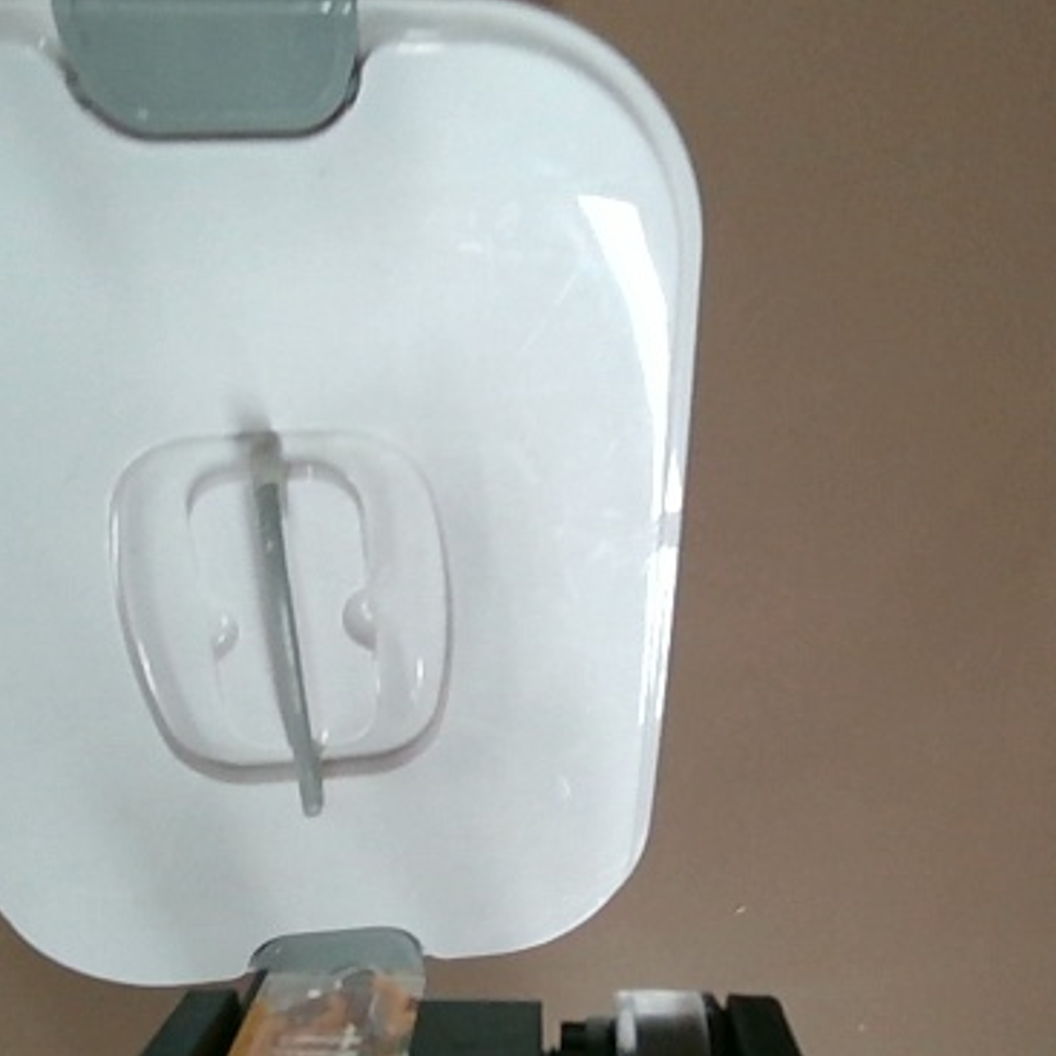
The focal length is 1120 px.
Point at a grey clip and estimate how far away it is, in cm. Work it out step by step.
Location: (179, 53)
Edge pixels: (67, 51), (355, 51)
Apparent size = 355 − 67 = 288 px
True size ≈ 6.2 cm
Depth = focal length × true size ÷ apparent size = 1120 × 6.2 ÷ 288 = 24.1 cm
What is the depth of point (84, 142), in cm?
25.2
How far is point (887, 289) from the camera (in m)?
0.461
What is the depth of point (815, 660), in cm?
57.0
